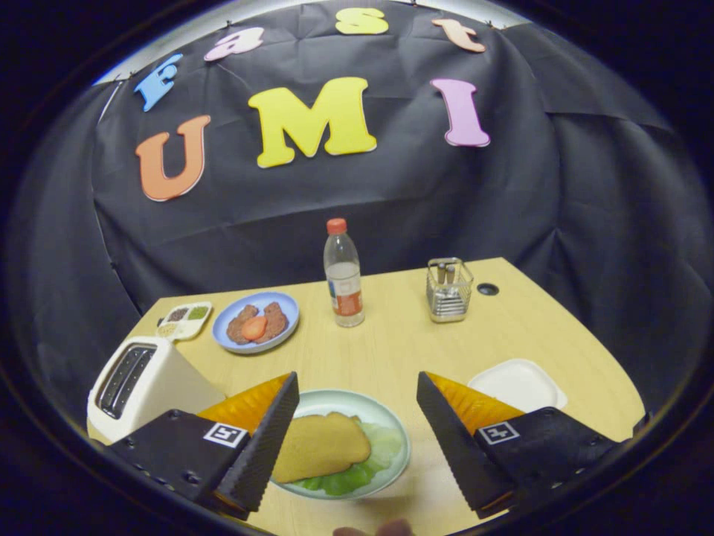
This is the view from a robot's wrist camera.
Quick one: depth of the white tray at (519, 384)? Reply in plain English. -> The white tray at (519, 384) has a depth from the camera of 248 millimeters.
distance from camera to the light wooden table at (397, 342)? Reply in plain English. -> The distance from the camera to the light wooden table at (397, 342) comes out to 399 millimeters.
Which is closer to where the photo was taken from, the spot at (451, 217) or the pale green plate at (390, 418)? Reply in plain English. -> Measured from the camera, the closer of the spot at (451, 217) and the pale green plate at (390, 418) is the pale green plate at (390, 418).
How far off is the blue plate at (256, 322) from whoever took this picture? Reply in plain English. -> The distance from the camera to the blue plate at (256, 322) is 447 millimeters.
